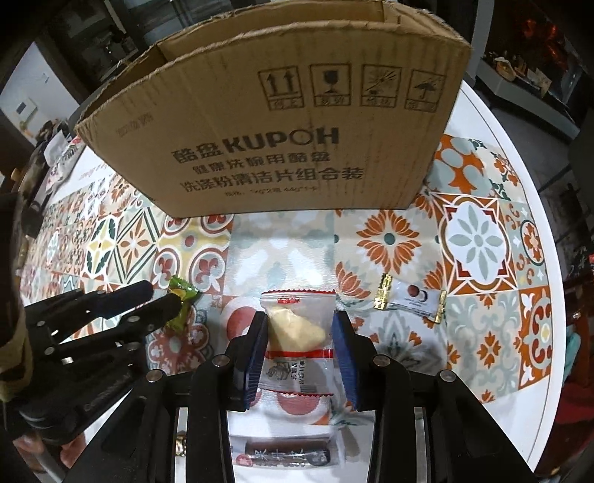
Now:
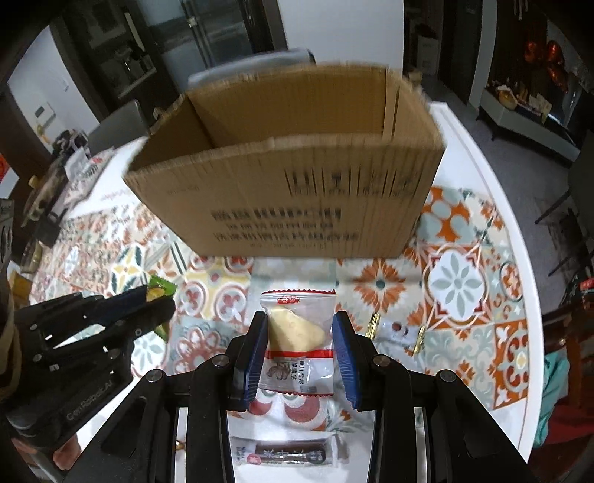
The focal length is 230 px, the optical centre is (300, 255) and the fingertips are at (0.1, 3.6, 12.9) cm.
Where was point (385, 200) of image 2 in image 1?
[399, 113]
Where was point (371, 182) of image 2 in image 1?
[380, 84]
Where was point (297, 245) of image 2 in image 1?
[284, 189]
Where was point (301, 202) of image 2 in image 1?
[284, 121]
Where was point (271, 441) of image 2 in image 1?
[271, 438]
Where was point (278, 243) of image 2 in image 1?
[259, 188]
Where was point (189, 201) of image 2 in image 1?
[145, 140]
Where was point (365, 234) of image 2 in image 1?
[372, 168]
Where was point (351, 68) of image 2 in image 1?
out of view
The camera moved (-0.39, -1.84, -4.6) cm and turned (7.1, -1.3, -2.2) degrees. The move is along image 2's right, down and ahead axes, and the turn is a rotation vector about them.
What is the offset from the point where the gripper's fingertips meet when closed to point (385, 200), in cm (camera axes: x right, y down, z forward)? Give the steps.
In image 1: (399, 113)
Lens distortion: too large to triangulate
Depth by eye ≈ 14.2 cm
Right of the camera ≈ 5.6 cm
Down from the camera ≈ -3.7 cm
Offset = (right, down, depth) − fingertips = (5.6, -3.7, 14.2) − (0.1, 3.6, 12.9) = (5.5, -7.3, 1.3) cm
Would the fingertips close on that exact spot? no
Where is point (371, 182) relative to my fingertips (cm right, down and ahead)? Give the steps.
In image 1: (380, 84)
Lens distortion: too large to triangulate
Depth by eye ≈ 12.8 cm
Right of the camera ≈ 4.3 cm
Down from the camera ≈ -4.4 cm
Offset = (right, down, depth) − fingertips = (4.3, -4.4, 12.8) − (0.1, 3.6, 12.9) = (4.2, -8.0, -0.1) cm
Would the fingertips close on that exact spot? no
